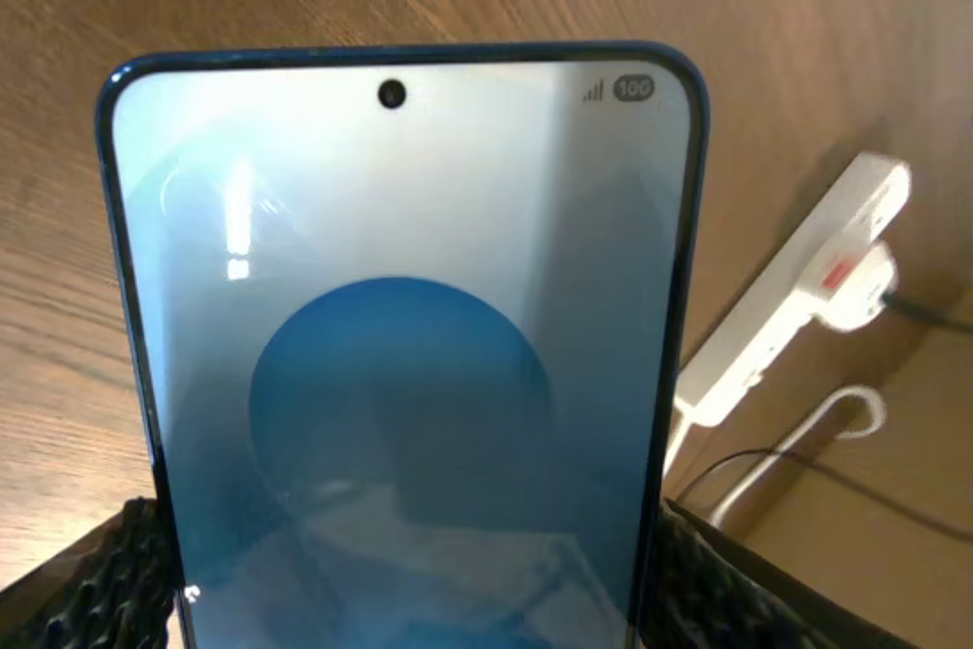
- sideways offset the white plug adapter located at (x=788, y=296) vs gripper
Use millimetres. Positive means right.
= 247
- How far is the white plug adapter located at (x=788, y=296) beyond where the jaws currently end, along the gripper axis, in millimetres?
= 280
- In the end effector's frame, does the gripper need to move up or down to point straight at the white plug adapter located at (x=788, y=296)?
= down
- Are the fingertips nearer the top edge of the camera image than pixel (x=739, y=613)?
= yes
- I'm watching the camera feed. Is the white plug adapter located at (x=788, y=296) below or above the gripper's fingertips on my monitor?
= above
